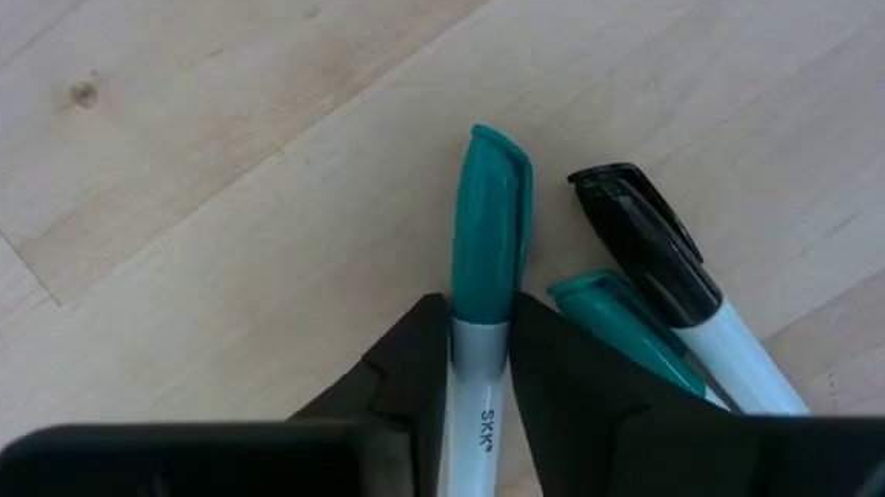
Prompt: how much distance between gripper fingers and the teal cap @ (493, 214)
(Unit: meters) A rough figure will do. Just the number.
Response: 0.03

